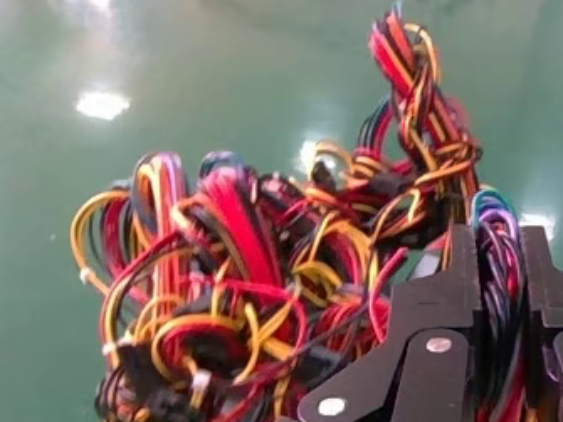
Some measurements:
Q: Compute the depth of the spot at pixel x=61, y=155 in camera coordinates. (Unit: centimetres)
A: 229.5cm
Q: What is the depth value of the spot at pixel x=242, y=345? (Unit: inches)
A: 10.6in
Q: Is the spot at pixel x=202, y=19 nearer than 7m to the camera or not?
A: Yep
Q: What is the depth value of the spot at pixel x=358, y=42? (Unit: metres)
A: 3.034m
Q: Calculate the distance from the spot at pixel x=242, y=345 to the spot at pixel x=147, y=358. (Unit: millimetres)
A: 34mm
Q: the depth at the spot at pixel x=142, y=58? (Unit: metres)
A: 2.779m
